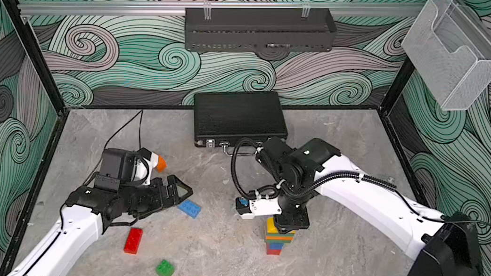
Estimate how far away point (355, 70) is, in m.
1.168
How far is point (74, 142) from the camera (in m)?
1.139
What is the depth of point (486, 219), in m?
0.839
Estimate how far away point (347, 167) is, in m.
0.550
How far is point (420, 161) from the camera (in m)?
1.094
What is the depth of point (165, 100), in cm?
125.7
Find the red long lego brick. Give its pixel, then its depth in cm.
(135, 235), 90.9 cm
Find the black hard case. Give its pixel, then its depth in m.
(218, 118), 1.134 m
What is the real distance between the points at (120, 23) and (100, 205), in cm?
65.6
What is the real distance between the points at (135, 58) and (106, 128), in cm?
26.3
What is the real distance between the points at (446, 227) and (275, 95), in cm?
80.2
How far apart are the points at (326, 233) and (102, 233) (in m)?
0.619
